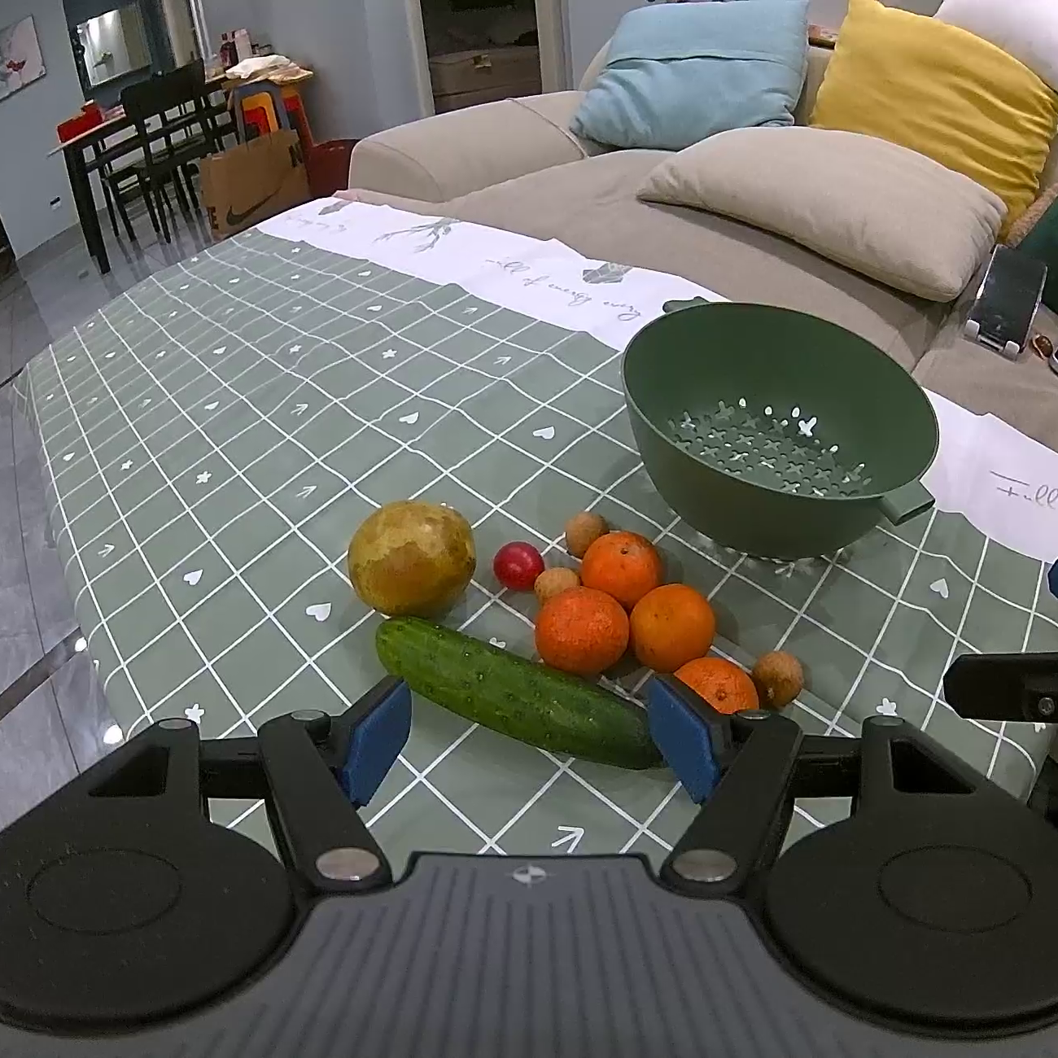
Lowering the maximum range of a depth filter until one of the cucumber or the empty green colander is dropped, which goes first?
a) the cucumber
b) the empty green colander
b)
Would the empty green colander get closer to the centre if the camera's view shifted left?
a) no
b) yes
a)
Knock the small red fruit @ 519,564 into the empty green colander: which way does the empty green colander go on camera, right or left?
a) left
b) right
b)
